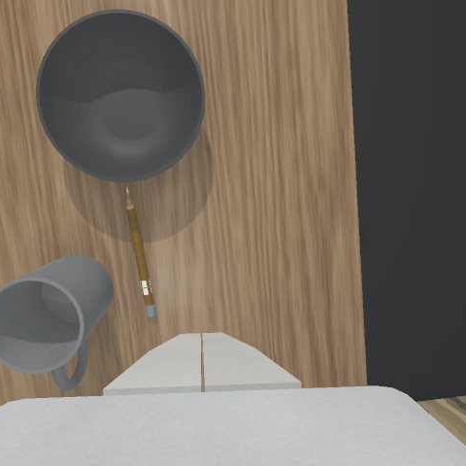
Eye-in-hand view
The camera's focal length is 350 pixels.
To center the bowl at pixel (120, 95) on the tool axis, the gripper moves 79 mm to the left and 168 mm up.
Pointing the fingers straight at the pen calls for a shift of 61 mm to the left and 5 mm up.
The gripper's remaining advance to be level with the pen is 230 mm.
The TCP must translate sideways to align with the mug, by 154 mm to the left.
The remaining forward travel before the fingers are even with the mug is 224 mm.
